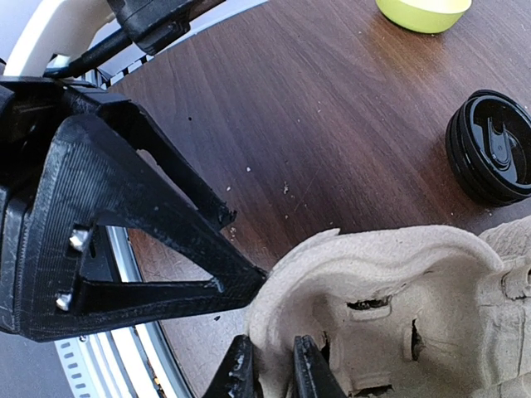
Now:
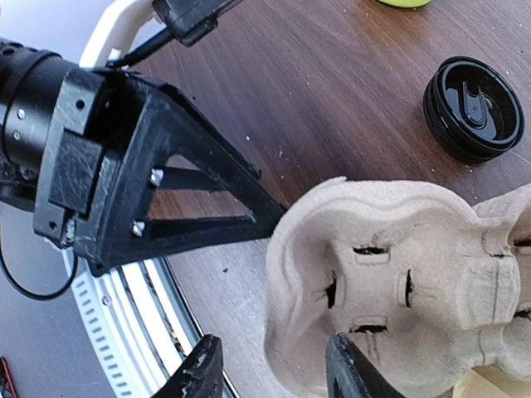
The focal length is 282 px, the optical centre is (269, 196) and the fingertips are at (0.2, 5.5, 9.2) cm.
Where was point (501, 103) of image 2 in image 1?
[527, 143]
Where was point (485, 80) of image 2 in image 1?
[511, 118]
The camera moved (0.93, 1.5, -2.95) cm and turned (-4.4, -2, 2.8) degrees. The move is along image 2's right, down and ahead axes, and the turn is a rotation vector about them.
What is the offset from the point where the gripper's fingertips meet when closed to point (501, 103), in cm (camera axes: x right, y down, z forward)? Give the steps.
In image 1: (527, 143)
Lens distortion: too large to triangulate
Depth: about 17.8 cm
Right of the camera: about 20.2 cm
Down from the camera: about -8.2 cm
Offset = (right, down, depth) - fingertips = (20.2, -8.2, 17.8) - (0.2, 5.5, 9.2) = (20.0, -13.7, 8.6) cm
If I closed now, would that point be between the fingertips? no
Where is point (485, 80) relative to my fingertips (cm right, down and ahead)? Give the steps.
In image 1: (511, 118)
Lens distortion: too large to triangulate
Depth: about 18.2 cm
Right of the camera: about 19.0 cm
Down from the camera: about -10.2 cm
Offset = (right, down, depth) - fingertips = (19.0, -10.2, 18.2) - (0.2, 5.5, 9.2) = (18.8, -15.7, 9.0) cm
If I closed now, would that point be between the fingertips? no
